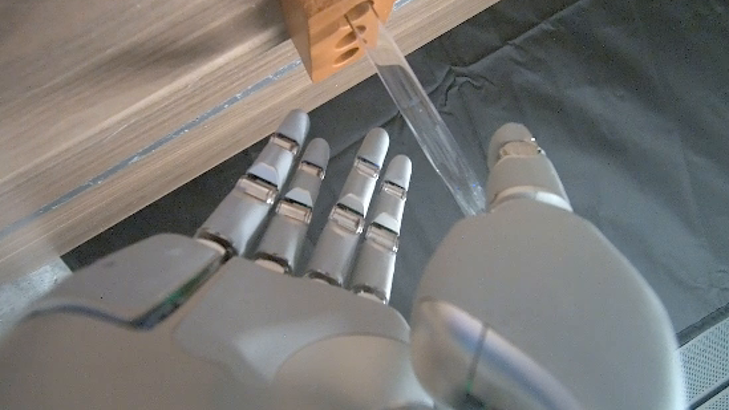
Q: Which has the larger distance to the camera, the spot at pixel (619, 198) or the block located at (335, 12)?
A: The spot at pixel (619, 198).
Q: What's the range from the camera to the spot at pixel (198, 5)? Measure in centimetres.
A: 14 centimetres.
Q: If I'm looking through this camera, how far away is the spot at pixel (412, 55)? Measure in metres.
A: 0.55 metres.
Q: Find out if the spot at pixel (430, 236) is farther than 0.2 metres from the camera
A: Yes.
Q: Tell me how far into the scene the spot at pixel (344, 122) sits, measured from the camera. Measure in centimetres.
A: 56 centimetres.
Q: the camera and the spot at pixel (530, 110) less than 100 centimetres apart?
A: Yes.
